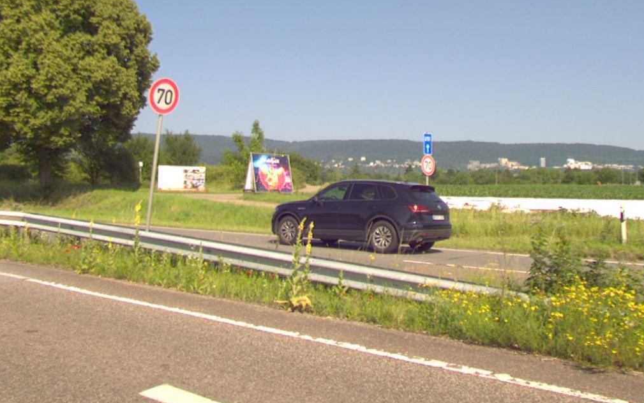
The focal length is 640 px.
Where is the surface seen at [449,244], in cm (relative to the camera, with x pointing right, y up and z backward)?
(270, -87, -1376)

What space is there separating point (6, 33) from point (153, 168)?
22.5m

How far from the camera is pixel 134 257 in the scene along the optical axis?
947 centimetres

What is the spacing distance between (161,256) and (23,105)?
30261 millimetres

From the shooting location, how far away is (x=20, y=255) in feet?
37.0

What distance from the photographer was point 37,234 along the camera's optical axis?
483 inches

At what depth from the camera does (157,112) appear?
10.4 m

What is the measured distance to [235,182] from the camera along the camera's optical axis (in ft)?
185

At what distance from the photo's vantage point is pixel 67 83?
120 feet

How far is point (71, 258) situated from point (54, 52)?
99.1ft

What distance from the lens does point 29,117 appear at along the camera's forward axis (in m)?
35.6

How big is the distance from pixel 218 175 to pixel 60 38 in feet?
103

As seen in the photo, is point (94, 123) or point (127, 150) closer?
point (94, 123)

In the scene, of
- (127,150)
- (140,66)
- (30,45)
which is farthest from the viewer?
(127,150)

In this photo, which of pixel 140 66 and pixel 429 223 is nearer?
pixel 429 223

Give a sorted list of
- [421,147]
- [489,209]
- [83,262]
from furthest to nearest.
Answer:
1. [421,147]
2. [489,209]
3. [83,262]

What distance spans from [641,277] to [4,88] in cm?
3645

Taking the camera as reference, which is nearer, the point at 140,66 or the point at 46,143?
the point at 46,143

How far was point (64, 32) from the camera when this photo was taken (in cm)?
3936

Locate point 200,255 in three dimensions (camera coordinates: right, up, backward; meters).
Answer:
(-1.86, -0.80, -9.74)

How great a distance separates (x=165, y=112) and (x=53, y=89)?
29.3 metres

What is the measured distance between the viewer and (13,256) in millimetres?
11433

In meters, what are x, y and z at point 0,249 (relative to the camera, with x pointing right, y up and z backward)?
(-6.24, -0.90, -12.18)
